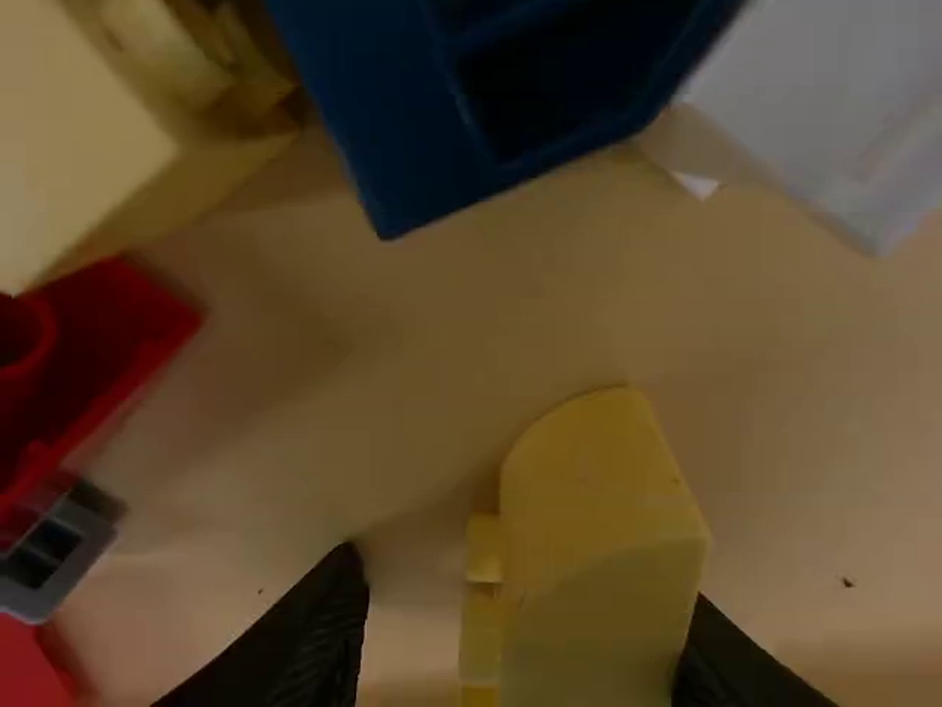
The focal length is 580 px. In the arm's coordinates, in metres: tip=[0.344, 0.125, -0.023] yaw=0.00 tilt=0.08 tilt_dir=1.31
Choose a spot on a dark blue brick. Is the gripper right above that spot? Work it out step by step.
Dark blue brick: pixel (517, 105)
Going straight down, the gripper lands at: (486, 567)
Offset right in the image ≈ 0.002 m
Offset up in the image ≈ 0.068 m
Image right, in the arm's axes = (cos(yaw), sin(yaw)) = (cos(0.00), sin(0.00)) = (1.000, 0.000)
Image up, in the arm's axes = (-sin(yaw), cos(yaw)) = (0.000, 1.000)
Move = offset right × image right + offset up × image up = 0.002 × (1.000, 0.000) + 0.068 × (0.000, 1.000) = (0.002, 0.068) m
Target = tip + move = (0.344, 0.125) + (0.002, 0.068) = (0.346, 0.193) m
Distance to move = √(0.002² + 0.068²) = 0.068 m
Lined up (within 0.02 m)? 0.068 ≥ 0.02, so no
